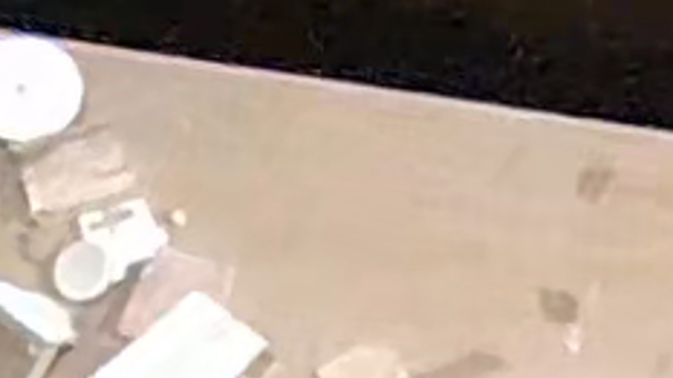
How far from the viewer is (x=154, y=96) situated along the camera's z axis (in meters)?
0.83

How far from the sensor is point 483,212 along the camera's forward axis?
816mm

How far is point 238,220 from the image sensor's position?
807 mm

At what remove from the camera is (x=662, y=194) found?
816 millimetres

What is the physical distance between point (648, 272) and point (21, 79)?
32.6 cm

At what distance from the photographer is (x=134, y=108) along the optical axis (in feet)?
2.73

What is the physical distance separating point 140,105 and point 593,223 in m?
0.23

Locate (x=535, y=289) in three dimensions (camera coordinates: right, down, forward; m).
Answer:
(0.096, 0.049, 0.799)

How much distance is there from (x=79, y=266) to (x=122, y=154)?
6.2cm

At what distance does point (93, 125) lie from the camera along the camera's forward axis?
82.9cm

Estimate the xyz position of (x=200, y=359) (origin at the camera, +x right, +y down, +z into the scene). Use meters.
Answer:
(-0.024, 0.031, 0.300)

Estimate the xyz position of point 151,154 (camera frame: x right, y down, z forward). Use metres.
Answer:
(-0.091, -0.017, 0.823)

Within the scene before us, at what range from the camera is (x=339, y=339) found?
0.78 meters

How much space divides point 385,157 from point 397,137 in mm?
13

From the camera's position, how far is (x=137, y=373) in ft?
0.93

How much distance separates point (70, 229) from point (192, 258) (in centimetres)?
6.2

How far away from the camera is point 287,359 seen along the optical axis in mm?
777
